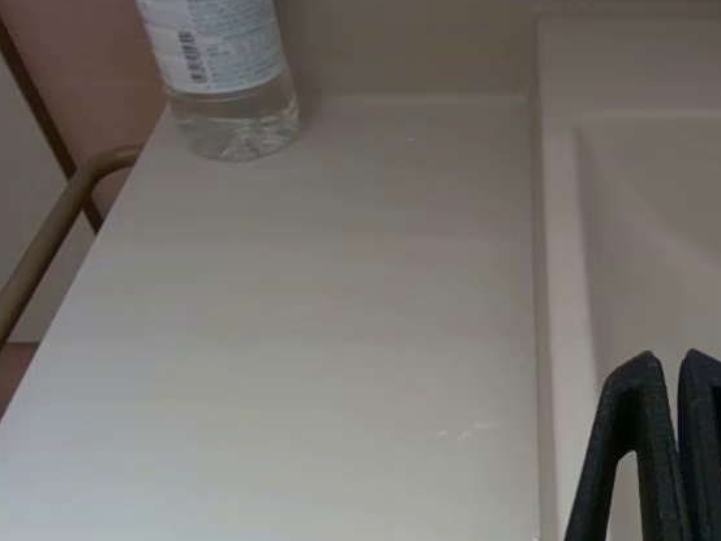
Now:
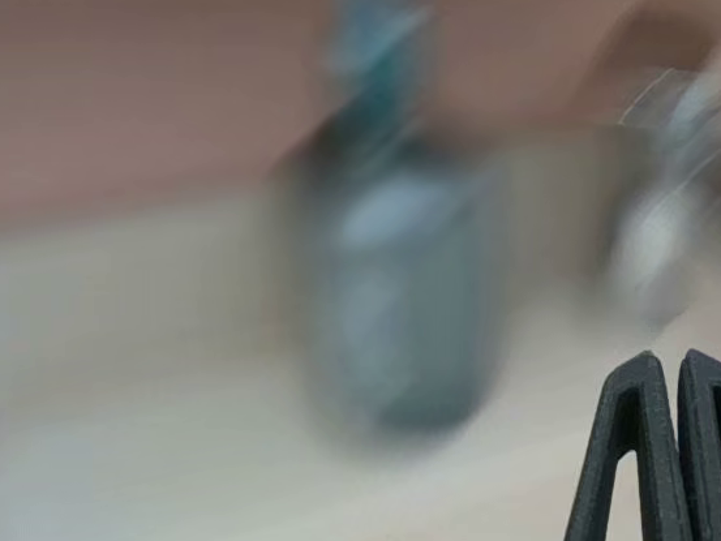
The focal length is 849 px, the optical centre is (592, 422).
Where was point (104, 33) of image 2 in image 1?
out of view
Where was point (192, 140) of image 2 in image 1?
out of view
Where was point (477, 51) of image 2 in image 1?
out of view
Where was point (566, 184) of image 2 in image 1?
out of view
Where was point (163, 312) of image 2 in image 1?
out of view
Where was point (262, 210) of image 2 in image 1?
out of view
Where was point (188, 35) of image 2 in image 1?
out of view
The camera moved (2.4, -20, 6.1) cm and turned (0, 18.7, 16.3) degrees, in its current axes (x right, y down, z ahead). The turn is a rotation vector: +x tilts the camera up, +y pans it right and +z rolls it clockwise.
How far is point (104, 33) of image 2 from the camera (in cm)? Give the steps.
Same point in image 1: out of view, so can't triangulate
Depth ≈ 30.2 cm
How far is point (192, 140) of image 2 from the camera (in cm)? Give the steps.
Same point in image 1: out of view, so can't triangulate
Depth ≈ 34.4 cm
